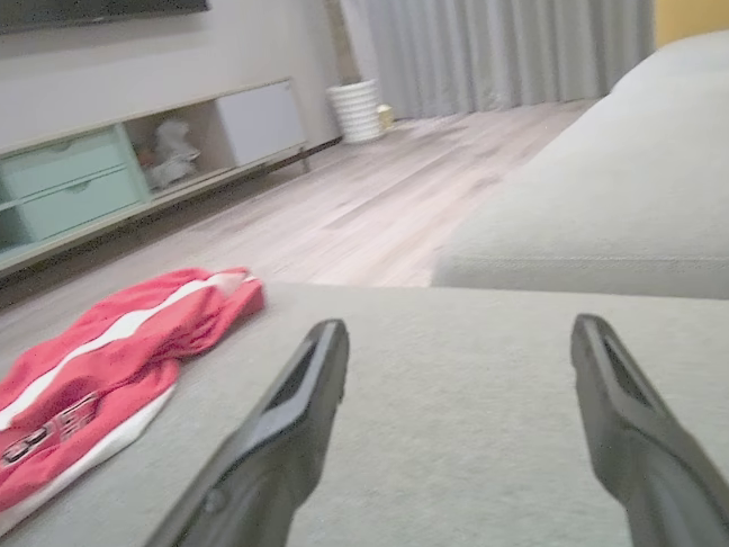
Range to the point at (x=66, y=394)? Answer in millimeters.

390

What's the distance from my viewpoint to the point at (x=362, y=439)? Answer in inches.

11.6

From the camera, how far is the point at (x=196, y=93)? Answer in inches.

115.7

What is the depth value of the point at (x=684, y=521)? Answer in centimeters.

6.1

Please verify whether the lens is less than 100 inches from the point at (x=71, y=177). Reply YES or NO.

YES

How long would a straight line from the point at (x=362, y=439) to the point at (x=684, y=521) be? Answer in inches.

9.6

